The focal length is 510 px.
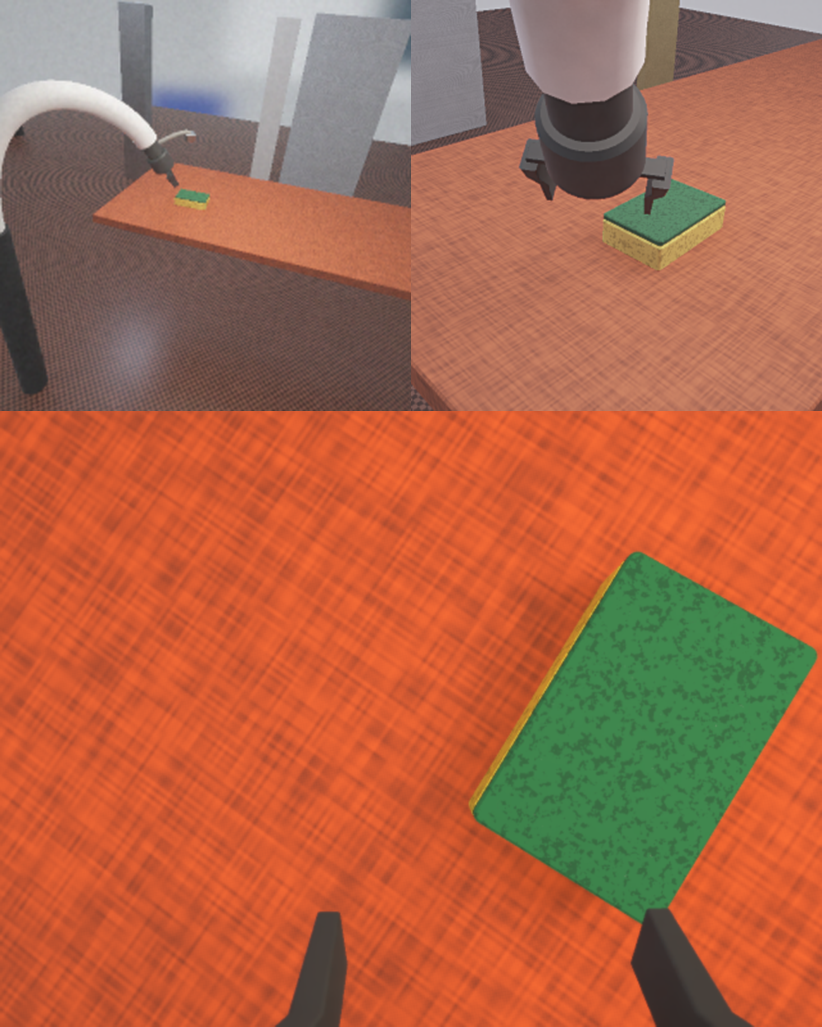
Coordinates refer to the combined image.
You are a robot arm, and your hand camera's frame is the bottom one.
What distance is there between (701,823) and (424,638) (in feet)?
0.40

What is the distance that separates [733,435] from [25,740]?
325 millimetres

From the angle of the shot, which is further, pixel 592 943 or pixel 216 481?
pixel 216 481

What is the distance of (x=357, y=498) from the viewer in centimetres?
21.8

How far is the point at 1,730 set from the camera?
222 millimetres

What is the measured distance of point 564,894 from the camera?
0.666ft

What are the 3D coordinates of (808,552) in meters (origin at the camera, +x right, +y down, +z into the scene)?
(0.160, -0.067, 0.205)

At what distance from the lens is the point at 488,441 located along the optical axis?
215 millimetres

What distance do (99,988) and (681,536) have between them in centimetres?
30.6

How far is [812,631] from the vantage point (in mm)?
203

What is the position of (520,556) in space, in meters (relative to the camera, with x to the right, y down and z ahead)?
(0.046, -0.068, 0.212)

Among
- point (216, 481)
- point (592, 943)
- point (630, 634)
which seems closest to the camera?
point (630, 634)

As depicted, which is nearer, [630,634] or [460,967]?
[630,634]

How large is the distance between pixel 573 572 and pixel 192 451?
17.3 cm

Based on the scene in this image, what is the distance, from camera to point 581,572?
8.27 inches

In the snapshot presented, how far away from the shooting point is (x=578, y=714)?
0.571 feet

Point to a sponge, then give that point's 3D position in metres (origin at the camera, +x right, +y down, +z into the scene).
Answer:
(642, 735), at (0.078, 0.005, 0.172)

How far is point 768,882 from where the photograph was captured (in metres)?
0.20
